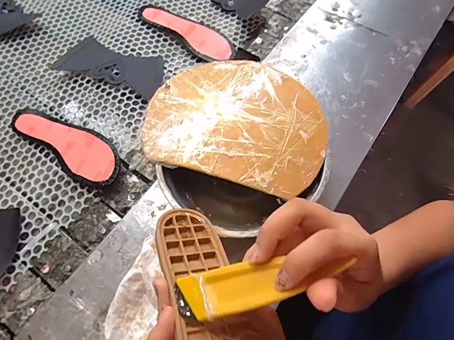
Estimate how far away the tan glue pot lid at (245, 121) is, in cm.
40.8
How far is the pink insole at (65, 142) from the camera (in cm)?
49.0
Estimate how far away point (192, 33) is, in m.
0.591
